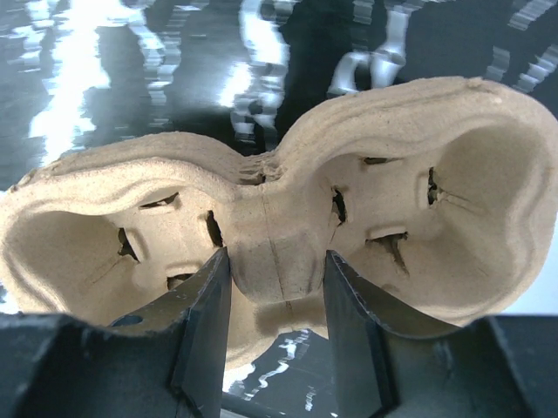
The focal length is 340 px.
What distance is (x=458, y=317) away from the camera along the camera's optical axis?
149 mm

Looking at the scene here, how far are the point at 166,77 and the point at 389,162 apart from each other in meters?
0.12

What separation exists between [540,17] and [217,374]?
0.22 metres

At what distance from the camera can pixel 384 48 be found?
0.560 feet

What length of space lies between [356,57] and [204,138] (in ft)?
0.29

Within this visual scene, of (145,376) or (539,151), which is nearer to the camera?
(145,376)

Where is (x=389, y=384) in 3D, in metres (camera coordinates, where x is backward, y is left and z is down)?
(-0.062, -0.020, 0.031)

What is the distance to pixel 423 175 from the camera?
15.8 cm

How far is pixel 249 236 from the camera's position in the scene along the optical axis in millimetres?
129

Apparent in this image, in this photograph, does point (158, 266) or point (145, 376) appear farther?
point (158, 266)

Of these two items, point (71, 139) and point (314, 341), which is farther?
point (314, 341)

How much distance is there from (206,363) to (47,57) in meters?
0.17

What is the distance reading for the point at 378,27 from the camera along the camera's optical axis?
167 mm

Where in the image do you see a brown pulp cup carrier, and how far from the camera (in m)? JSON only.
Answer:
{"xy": [410, 174], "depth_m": 0.158}

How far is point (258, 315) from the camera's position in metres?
0.15

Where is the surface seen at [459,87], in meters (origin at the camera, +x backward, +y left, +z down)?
(-0.117, -0.061, -0.043)

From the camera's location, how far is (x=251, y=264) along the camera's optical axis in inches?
5.24

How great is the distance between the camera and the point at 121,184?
0.12 meters
